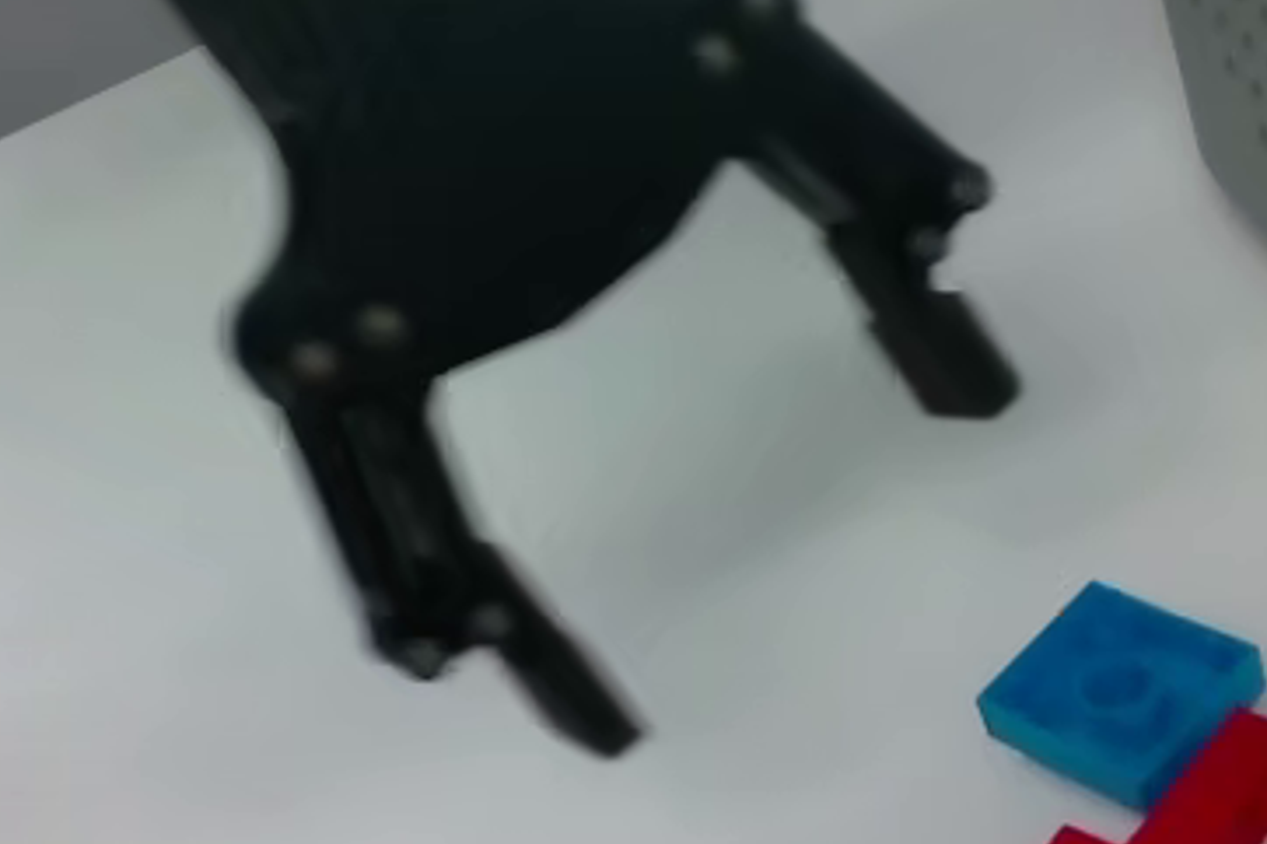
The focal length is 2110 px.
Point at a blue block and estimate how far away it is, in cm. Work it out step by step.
Pixel: (1121, 688)
Endpoints: (1050, 766), (1191, 625)
Apparent size = √((1191 - 1050)² + (766 - 625)²) = 199 px
True size ≈ 3.3 cm
Distance from the camera = focal length × true size / apparent size = 2110 × 3.3 / 199 = 35.0 cm
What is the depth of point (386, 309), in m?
0.28
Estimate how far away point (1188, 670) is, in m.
0.34
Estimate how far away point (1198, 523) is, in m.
0.38
